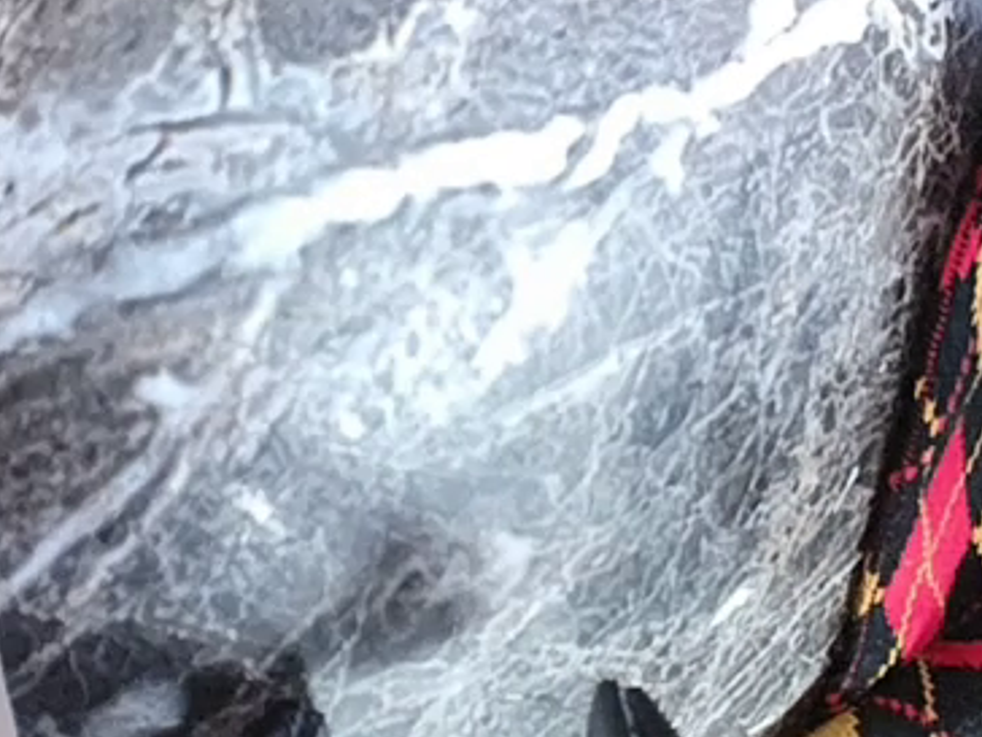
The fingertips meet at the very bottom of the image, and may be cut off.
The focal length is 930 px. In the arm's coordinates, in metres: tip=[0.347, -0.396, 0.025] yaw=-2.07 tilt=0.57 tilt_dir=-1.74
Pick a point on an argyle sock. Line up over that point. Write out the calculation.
Argyle sock: at (940, 687)
Going straight down, the gripper lands at: (409, 682)
Error right in the picture: about 0.111 m
Error up in the picture: about -0.052 m
Picture right, in the arm's axes = (cos(yaw), sin(yaw)) = (cos(-2.07), sin(-2.07)) = (-0.479, -0.878)
Picture up, in the arm's axes = (-sin(yaw), cos(yaw)) = (0.878, -0.479)
Move = error right * picture right + error up * picture up = 0.111 * (-0.479, -0.878) + (-0.052) * (0.878, -0.479) = (-0.099, -0.073) m
New position = tip + move = (0.347, -0.396) + (-0.099, -0.073) = (0.248, -0.469) m
Length of the move = sqrt((-0.099)^2 + (-0.073)^2) = 0.123 m
Lined up to begin with (within 0.02 m)? 0.123 >= 0.02, so no
